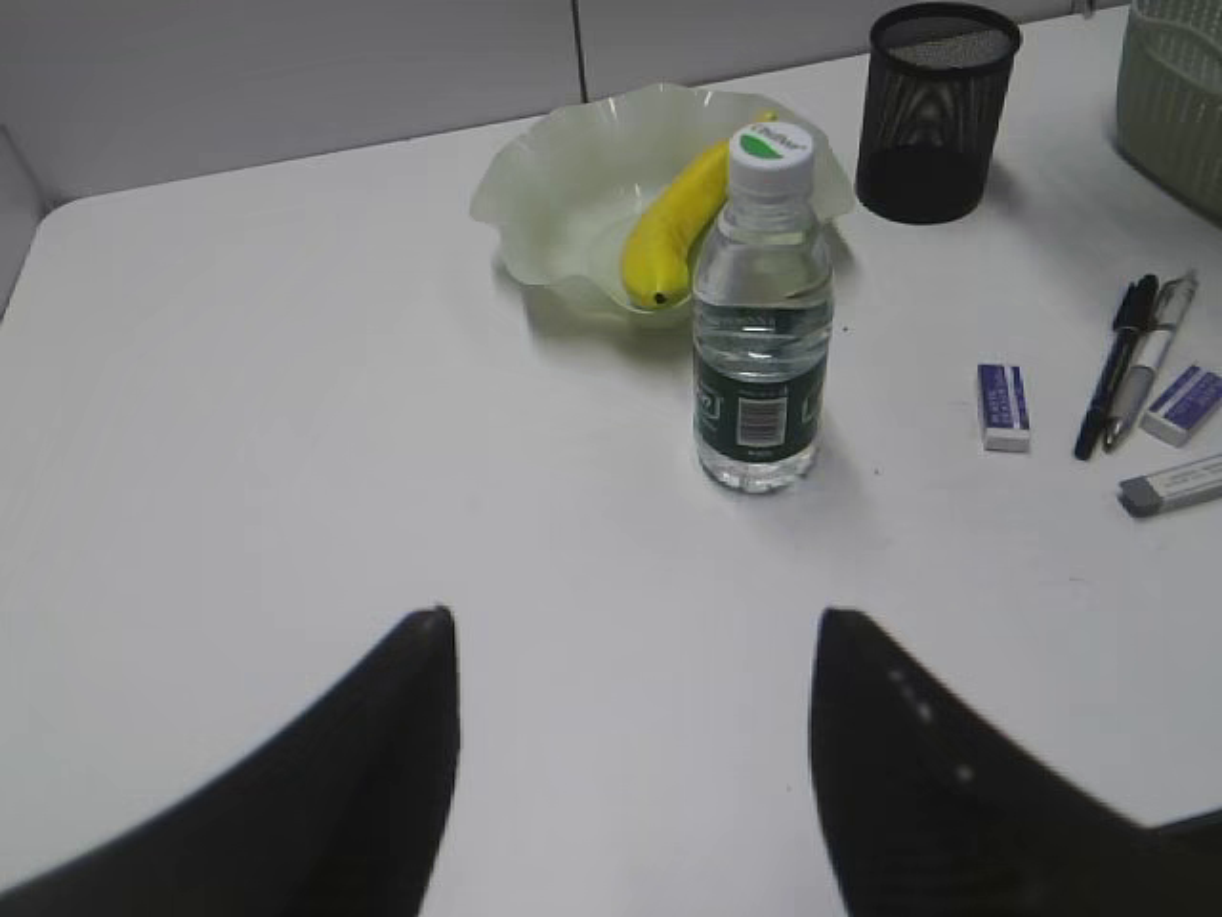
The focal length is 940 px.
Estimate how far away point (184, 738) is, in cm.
38.3
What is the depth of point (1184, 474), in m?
0.419
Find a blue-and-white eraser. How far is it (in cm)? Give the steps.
Position in the image: (999, 383)
Endpoints: (979, 410), (1025, 405)
Apparent span = √((1025 − 979)² + (410 − 405)²) = 46 px
Actual span ≈ 2.2 cm
Distance = focal length × actual span / apparent span = 940 × 2.2 / 46 = 45.0 cm
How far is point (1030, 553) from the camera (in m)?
0.408
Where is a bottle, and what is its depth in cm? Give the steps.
Position in the image: (760, 287)
Endpoints: (695, 307), (833, 307)
Apparent span = 833 − 695 = 138 px
Actual span ≈ 5.5 cm
Distance = focal length × actual span / apparent span = 940 × 5.5 / 138 = 37.5 cm
